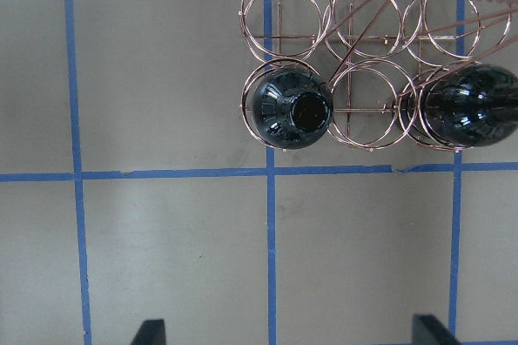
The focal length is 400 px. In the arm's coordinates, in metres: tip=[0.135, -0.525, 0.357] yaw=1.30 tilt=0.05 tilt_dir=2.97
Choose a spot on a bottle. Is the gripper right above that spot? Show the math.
Bottle: at (292, 98)
Going straight down, the gripper lands at: (268, 210)
Error right in the picture ≈ 0.012 m
Error up in the picture ≈ 0.104 m
Picture right, in the arm's axes = (cos(yaw), sin(yaw)) = (cos(1.30), sin(1.30)) = (0.267, 0.964)
Picture up, in the arm's axes = (-sin(yaw), cos(yaw)) = (-0.964, 0.267)
Move = error right × picture right + error up × picture up = 0.012 × (0.267, 0.964) + 0.104 × (-0.964, 0.267) = (-0.097, 0.039) m
Target = tip + move = (0.135, -0.525) + (-0.097, 0.039) = (0.038, -0.486) m
Length of the move = √((-0.097)² + 0.039²) = 0.105 m
Lined up (within 0.02 m)? 0.105 ≥ 0.02, so no
